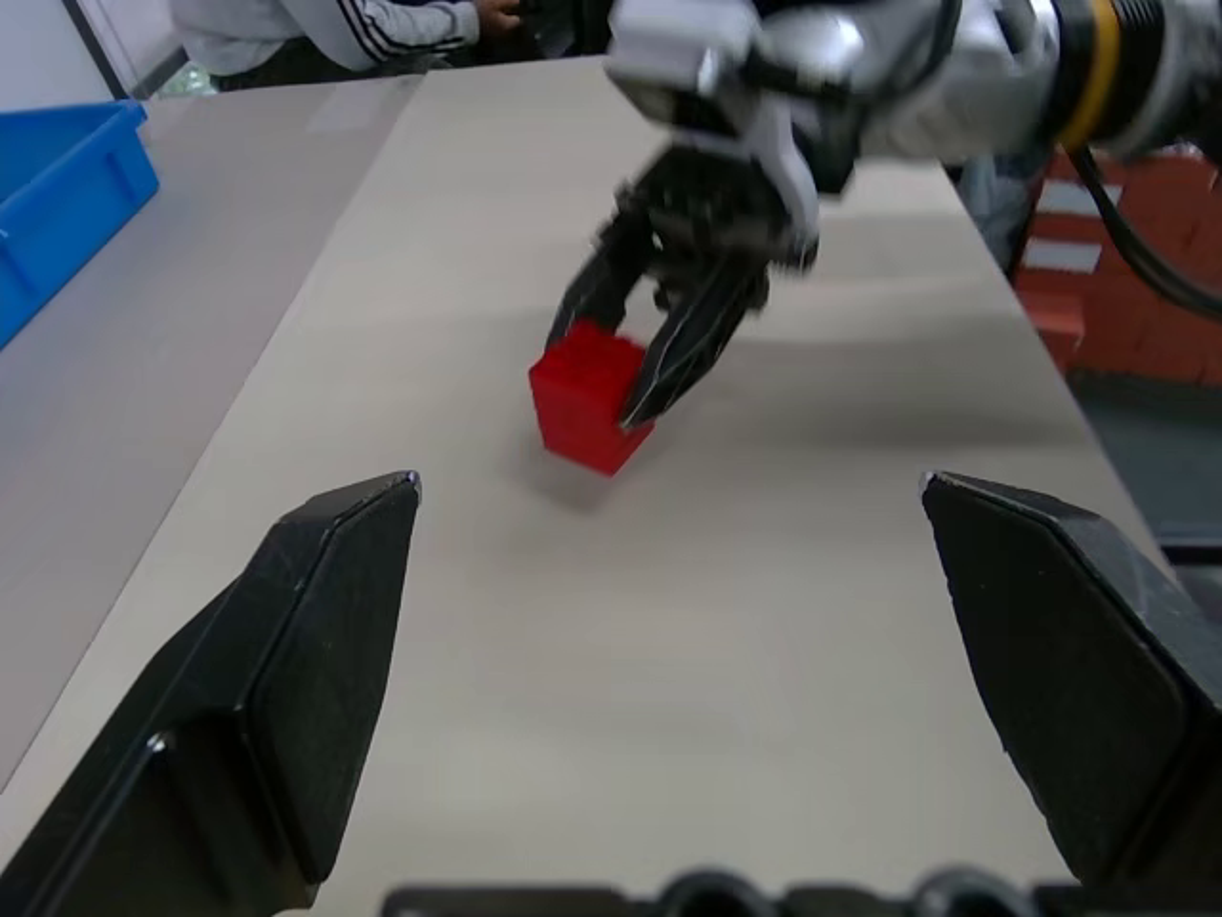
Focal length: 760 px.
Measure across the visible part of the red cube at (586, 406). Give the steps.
Physical size ≈ 5.4 cm
Edge pixels: (561, 458), (622, 336)
Size in pixels = sqrt((622 - 561)^2 + (458 - 336)^2) = 136 px
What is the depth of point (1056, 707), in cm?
7.3
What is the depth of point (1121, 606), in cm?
6.6
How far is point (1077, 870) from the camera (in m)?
0.070
